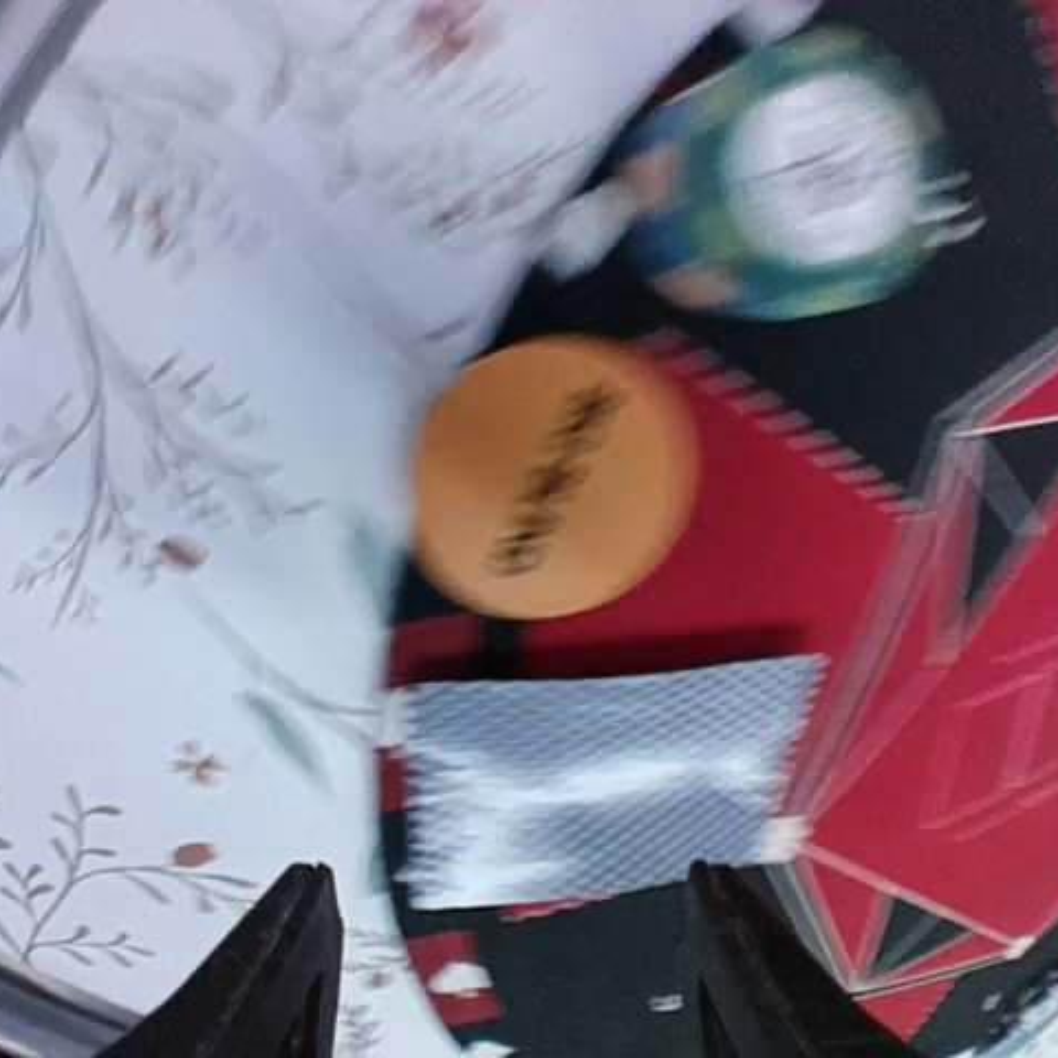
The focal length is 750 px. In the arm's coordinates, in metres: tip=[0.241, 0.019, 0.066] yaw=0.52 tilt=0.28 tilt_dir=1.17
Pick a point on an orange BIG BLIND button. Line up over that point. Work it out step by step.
Orange BIG BLIND button: at (554, 457)
Spot straight below the gripper: (451, 718)
Gap right in the image ≈ 0.019 m
Gap up in the image ≈ 0.051 m
Image right, in the arm's axes = (cos(yaw), sin(yaw)) = (cos(0.52), sin(0.52)) = (0.868, 0.497)
Image up, in the arm's axes = (-sin(yaw), cos(yaw)) = (-0.497, 0.868)
Move = gap right × image right + gap up × image up = 0.019 × (0.868, 0.497) + 0.051 × (-0.497, 0.868) = (-0.009, 0.054) m
Goal = tip + move = (0.241, 0.019) + (-0.009, 0.054) = (0.232, 0.073) m
Distance to move = √((-0.009)² + 0.054²) = 0.055 m
Lined up before moving (within 0.02 m)? 0.055 ≥ 0.02, so no
